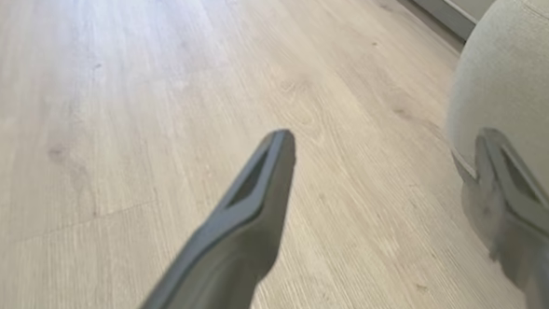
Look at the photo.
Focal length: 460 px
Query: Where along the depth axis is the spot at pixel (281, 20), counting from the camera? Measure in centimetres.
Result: 110.3 cm
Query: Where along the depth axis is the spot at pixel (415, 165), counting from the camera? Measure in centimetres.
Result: 72.4 cm
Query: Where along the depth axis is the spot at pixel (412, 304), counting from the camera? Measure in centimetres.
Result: 56.6 cm
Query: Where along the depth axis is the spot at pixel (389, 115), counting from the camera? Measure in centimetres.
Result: 81.8 cm
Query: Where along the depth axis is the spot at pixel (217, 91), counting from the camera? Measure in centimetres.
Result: 91.4 cm
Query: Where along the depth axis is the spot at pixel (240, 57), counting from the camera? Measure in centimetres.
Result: 99.1 cm
